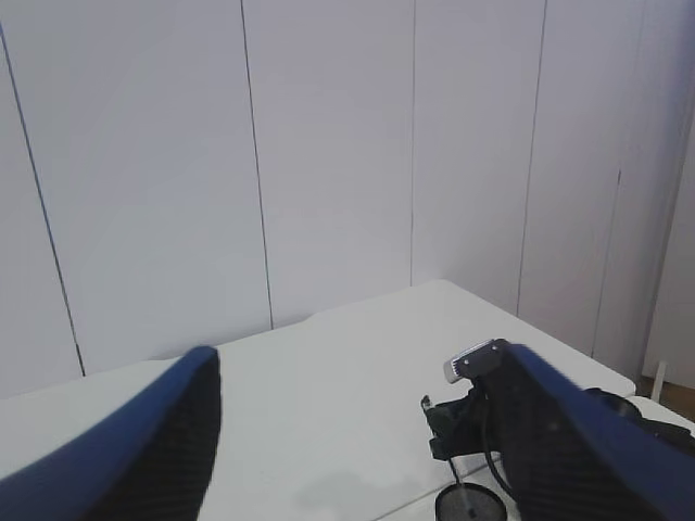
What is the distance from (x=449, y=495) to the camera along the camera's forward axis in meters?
0.651

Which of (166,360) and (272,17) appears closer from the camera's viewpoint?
(272,17)

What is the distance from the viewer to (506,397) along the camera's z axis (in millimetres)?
111

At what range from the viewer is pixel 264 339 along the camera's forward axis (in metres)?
1.201

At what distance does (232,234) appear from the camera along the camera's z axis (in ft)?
3.746

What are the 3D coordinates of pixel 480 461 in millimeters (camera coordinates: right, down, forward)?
(203, 337, 830)

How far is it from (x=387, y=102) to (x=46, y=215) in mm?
726

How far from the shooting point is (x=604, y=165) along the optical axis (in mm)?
1643

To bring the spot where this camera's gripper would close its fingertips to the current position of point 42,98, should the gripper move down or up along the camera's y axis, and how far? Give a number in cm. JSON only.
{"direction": "up", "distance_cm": 27.3}

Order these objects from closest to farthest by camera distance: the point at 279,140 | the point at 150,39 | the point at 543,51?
the point at 150,39
the point at 279,140
the point at 543,51

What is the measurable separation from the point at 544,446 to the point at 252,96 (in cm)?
104.8

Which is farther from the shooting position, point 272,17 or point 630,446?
point 272,17

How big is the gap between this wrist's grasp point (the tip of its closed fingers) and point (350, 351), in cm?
104.4

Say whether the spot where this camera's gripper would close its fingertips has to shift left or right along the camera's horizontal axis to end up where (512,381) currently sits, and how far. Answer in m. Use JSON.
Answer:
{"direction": "right", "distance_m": 0.030}

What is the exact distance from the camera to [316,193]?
1.204m

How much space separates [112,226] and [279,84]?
427 mm

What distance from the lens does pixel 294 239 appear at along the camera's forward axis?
3.988 ft

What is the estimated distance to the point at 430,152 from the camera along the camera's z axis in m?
1.317

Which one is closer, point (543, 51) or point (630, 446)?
point (630, 446)

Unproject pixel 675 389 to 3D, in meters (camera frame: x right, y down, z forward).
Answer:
(1.258, 0.562, 2.074)

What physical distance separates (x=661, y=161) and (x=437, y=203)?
90.3 centimetres

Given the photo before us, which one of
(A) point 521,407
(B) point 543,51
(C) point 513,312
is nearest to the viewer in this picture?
(A) point 521,407

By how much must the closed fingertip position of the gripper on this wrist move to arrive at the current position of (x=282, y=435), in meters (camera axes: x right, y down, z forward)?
(-0.113, 0.291, 0.778)

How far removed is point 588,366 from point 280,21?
0.912 meters

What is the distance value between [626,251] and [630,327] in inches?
14.17

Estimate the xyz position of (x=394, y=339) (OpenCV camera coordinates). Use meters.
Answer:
(0.101, 0.213, 1.183)

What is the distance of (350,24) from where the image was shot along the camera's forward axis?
1.108m
